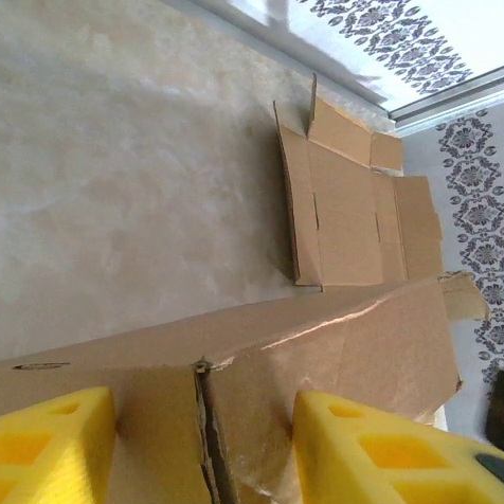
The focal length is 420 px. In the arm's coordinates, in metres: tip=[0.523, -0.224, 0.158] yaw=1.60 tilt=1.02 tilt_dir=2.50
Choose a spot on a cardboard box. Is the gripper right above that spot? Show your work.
Cardboard box: at (205, 385)
Where the gripper would land: (204, 409)
Offset right in the image ≈ -0.013 m
Offset up in the image ≈ 0.005 m
Image right, in the arm's axes = (cos(yaw), sin(yaw)) = (cos(1.60), sin(1.60)) = (-0.029, 1.000)
Image up, in the arm's axes = (-sin(yaw), cos(yaw)) = (-1.000, -0.029)
Move = offset right · image right + offset up · image up = -0.013 · (-0.029, 1.000) + 0.005 · (-1.000, -0.029) = (-0.005, -0.013) m
Goal = tip + move = (0.523, -0.224) + (-0.005, -0.013) = (0.518, -0.237) m
Distance to move = √((-0.005)² + (-0.013)²) = 0.014 m
Lined up (within 0.02 m)? 0.014 < 0.02, so yes
